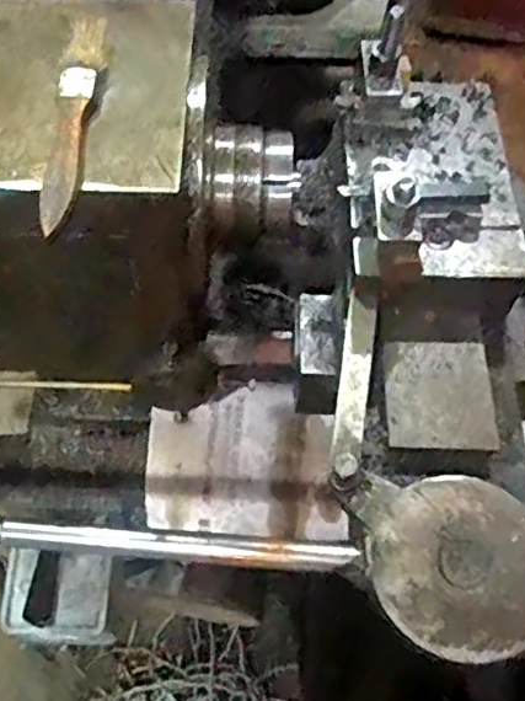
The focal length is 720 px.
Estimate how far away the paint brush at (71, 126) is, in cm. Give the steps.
Opposite edges: (92, 16), (52, 235)
True size parallel to the image plane ~ 11.8 cm
Size in pixels = sqrt((92 - 52)**2 + (235 - 16)**2) = 223 px
Depth = focal length * true size / size in pixels = 720 * 11.8 / 223 = 38.1 cm
